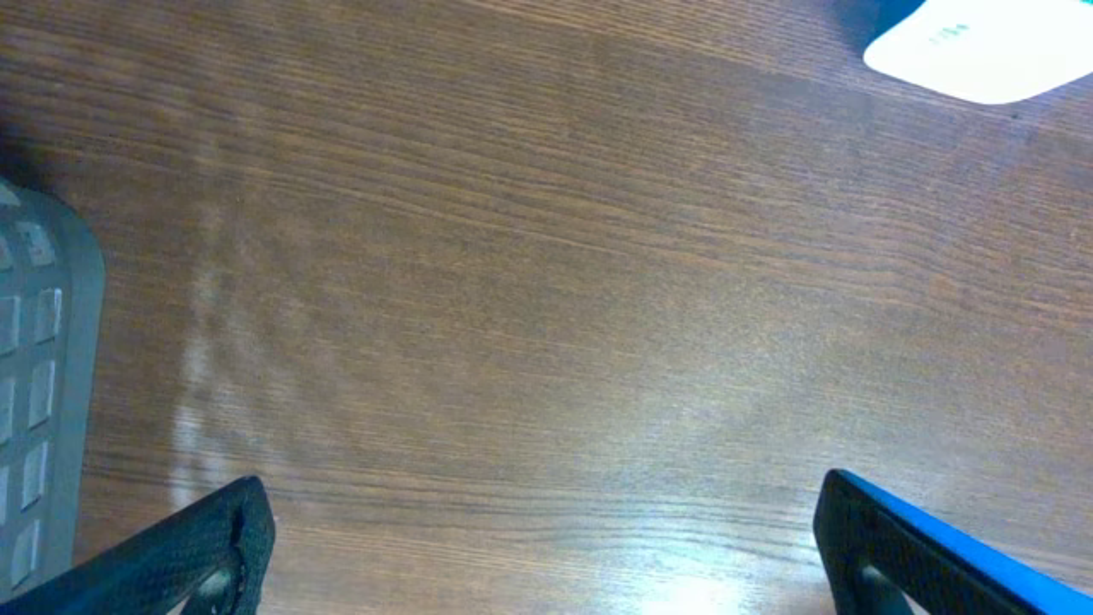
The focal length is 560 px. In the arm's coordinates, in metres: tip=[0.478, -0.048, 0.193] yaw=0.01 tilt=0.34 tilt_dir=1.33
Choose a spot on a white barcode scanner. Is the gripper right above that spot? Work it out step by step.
White barcode scanner: pixel (993, 52)
Spot straight below the gripper: (514, 324)
Error right in the image ≈ 0.214 m
Error up in the image ≈ 0.131 m
Image right, in the arm's axes = (cos(yaw), sin(yaw)) = (cos(0.01), sin(0.01)) = (1.000, 0.010)
Image up, in the arm's axes = (-sin(yaw), cos(yaw)) = (-0.010, 1.000)
Move = error right * image right + error up * image up = 0.214 * (1.000, 0.010) + 0.131 * (-0.010, 1.000) = (0.213, 0.133) m
Target = tip + move = (0.478, -0.048) + (0.213, 0.133) = (0.691, 0.085) m
Distance to move = sqrt(0.213^2 + 0.133^2) = 0.251 m
Lined up (within 0.02 m)? 0.251 >= 0.02, so no
